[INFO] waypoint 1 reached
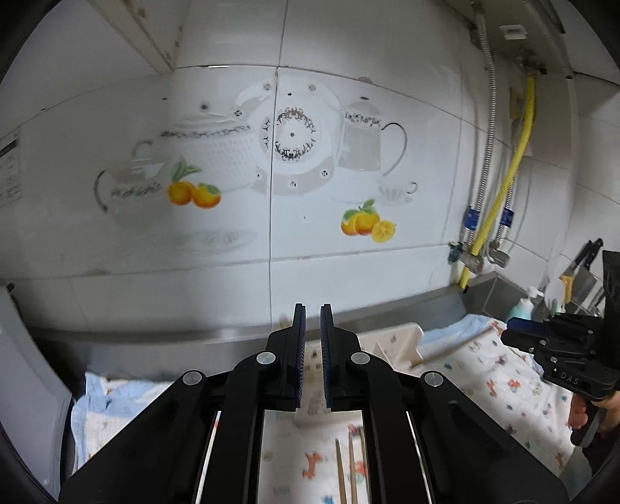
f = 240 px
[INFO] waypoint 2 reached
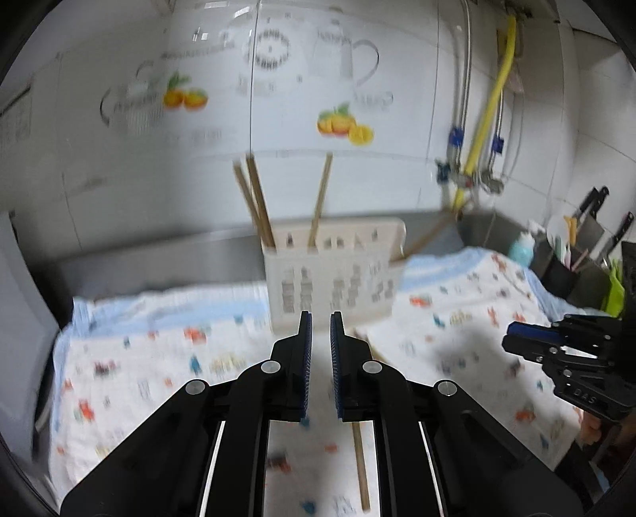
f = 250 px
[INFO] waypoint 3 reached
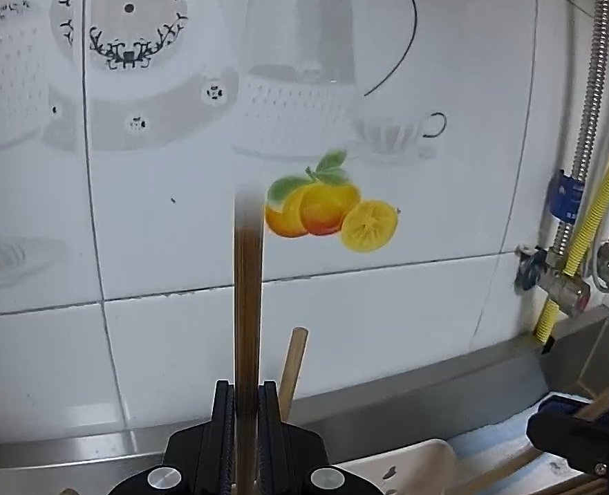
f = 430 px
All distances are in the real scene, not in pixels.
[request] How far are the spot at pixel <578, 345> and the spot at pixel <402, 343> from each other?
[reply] Approx. 33.3 cm
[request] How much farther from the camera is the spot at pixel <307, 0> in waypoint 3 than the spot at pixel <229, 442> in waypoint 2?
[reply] 16.5 cm
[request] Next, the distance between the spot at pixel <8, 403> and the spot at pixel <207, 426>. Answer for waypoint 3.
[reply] Approx. 22.5 cm
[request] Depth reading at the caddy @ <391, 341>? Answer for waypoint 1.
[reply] Approx. 33.0 cm
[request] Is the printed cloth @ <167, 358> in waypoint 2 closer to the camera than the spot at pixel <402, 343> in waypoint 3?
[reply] Yes
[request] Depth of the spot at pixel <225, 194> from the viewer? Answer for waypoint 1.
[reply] Approx. 26.4 cm
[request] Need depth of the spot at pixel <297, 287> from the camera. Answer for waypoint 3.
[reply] Approx. 28.5 cm
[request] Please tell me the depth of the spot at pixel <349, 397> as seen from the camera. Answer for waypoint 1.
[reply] Approx. 6.6 cm
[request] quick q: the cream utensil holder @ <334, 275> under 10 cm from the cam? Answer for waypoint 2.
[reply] No
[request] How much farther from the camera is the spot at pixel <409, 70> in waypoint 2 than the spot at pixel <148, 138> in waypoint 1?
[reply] 11.5 cm
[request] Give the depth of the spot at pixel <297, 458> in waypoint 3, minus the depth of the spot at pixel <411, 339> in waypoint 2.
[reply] -25.4 cm
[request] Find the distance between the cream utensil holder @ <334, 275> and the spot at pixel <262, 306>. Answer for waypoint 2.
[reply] Approx. 15.3 cm
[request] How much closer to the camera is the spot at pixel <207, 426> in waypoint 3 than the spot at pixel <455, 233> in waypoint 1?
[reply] 33.8 cm
